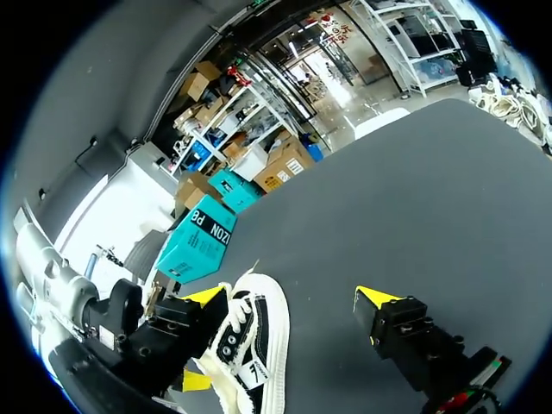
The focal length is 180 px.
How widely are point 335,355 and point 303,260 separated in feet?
0.553

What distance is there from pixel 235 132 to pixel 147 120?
2.146m

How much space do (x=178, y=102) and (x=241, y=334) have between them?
4.036 meters

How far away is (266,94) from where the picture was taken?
2019 millimetres

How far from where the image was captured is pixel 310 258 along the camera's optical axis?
0.973ft

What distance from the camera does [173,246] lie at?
0.714m

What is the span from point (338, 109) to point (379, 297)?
4238 mm

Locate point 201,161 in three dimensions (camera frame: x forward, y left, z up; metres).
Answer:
(2.916, 1.573, 1.055)

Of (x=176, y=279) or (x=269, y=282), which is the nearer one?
(x=269, y=282)

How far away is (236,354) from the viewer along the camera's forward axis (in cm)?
16.5

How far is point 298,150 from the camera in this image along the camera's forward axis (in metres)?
1.594

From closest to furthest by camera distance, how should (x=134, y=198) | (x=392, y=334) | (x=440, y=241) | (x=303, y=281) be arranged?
1. (x=392, y=334)
2. (x=440, y=241)
3. (x=303, y=281)
4. (x=134, y=198)

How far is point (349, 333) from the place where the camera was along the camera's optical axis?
173 mm

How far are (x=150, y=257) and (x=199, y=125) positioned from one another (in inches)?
92.80

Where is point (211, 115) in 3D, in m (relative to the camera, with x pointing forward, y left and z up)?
(2.199, 1.131, 1.553)

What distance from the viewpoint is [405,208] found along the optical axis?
22.5cm

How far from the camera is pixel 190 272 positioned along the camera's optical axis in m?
0.545

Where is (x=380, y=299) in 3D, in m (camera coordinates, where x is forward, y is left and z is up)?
(0.080, -0.049, -0.042)

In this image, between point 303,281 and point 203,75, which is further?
point 203,75

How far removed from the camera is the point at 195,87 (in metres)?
1.870

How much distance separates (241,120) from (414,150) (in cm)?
264.4

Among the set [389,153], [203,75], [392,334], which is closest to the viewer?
[392,334]

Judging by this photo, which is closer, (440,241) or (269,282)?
(440,241)
